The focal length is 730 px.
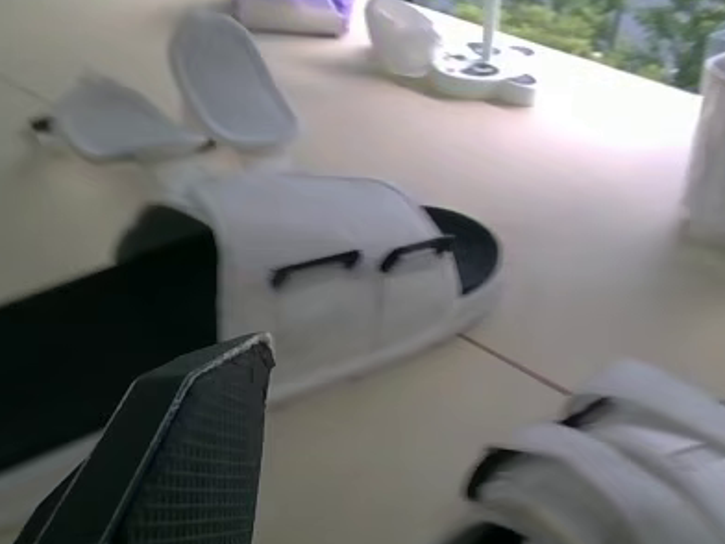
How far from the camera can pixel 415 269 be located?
0.906 feet

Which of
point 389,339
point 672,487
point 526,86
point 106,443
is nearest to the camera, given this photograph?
point 106,443

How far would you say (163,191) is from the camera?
284 mm

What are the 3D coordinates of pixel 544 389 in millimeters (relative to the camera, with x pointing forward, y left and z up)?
(276, -71, -46)

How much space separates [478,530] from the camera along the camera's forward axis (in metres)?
0.187

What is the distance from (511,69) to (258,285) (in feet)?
1.278

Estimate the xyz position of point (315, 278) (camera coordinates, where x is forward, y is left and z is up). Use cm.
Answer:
(25.2, 1.6, -0.2)

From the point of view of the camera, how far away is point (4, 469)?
21.9cm

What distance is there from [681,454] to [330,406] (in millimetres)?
137

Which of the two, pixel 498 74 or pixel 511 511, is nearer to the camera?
pixel 511 511

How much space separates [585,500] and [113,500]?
12.1cm

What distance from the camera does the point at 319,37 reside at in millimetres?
655

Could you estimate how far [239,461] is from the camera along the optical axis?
8.9 cm

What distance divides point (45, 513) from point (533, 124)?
19.32 inches

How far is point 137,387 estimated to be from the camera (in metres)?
0.079

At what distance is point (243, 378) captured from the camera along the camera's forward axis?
9.3cm

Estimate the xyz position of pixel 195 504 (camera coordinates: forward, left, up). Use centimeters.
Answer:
(7.4, 1.7, -2.3)

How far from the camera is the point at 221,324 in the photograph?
0.801 ft

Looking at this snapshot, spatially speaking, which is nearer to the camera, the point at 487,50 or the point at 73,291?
the point at 73,291

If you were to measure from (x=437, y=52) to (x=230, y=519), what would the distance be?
54.9 centimetres

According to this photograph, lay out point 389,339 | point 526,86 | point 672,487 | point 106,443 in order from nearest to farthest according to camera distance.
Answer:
point 106,443
point 672,487
point 389,339
point 526,86

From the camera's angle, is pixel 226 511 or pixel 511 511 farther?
pixel 511 511

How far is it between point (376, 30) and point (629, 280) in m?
0.337
